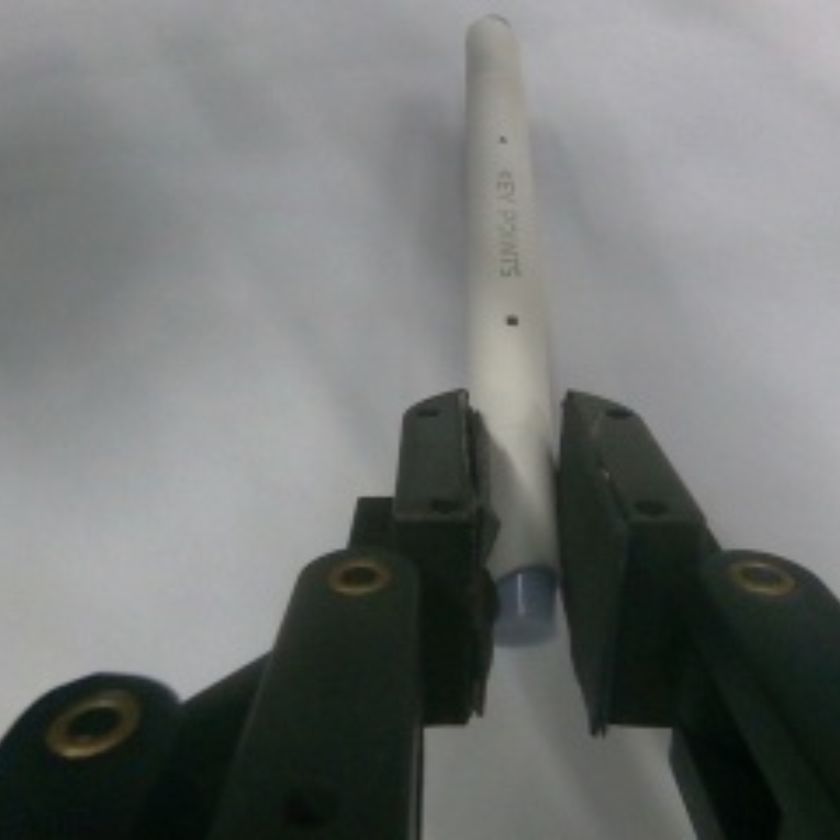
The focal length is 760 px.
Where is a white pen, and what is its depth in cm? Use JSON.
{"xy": [509, 390], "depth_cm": 9.8}
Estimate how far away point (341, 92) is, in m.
0.208
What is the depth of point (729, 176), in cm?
19.3
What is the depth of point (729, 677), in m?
0.062
